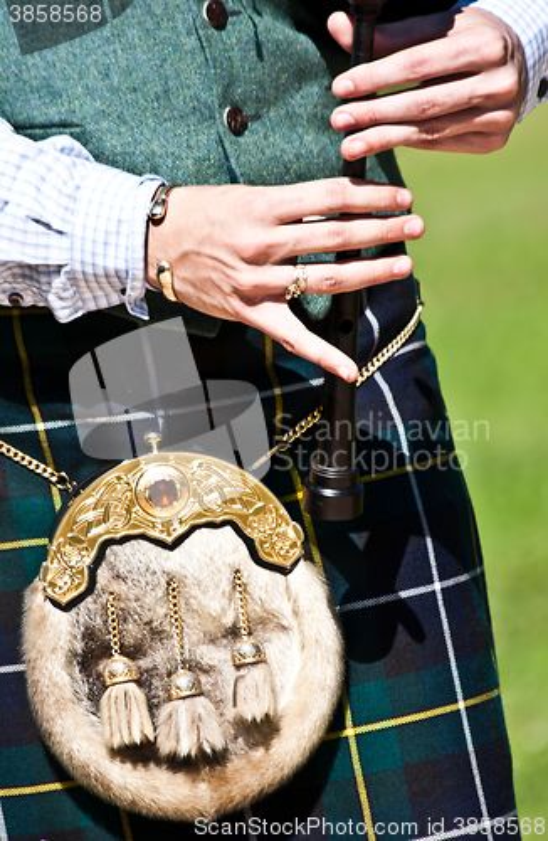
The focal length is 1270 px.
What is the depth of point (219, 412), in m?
0.93
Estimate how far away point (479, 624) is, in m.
0.99
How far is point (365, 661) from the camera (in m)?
0.96
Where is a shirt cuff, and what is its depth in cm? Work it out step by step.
Position in the image: (106, 244)
Endpoints: (88, 312), (123, 172)
Apparent size = √((123 − 88)² + (312 − 172)²) = 144 px
Actual size ≈ 9.3 cm
Distance = focal length × actual size / apparent size = 1270 × 9.3 / 144 = 82.0 cm
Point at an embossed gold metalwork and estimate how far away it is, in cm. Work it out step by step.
Position in the image: (168, 517)
Endpoints: (54, 534), (273, 497)
Apparent size = √((273 − 54)² + (534 − 497)²) = 222 px
Actual size ≈ 15.4 cm
Distance = focal length × actual size / apparent size = 1270 × 15.4 / 222 = 88.1 cm
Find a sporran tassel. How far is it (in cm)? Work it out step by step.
Position in the image: (187, 705)
Endpoints: (172, 579), (192, 756)
Apparent size = √((192 − 172)² + (756 − 579)²) = 178 px
Actual size ≈ 12.3 cm
Distance = focal length × actual size / apparent size = 1270 × 12.3 / 178 = 87.8 cm
